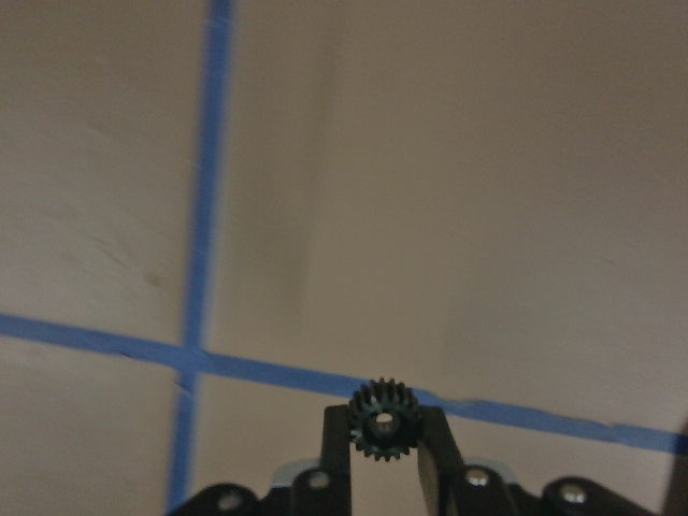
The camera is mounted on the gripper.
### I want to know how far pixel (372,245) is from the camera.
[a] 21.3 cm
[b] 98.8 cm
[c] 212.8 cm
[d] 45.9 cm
[a] 21.3 cm

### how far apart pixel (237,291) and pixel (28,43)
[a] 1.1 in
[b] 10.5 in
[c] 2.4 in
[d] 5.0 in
[d] 5.0 in

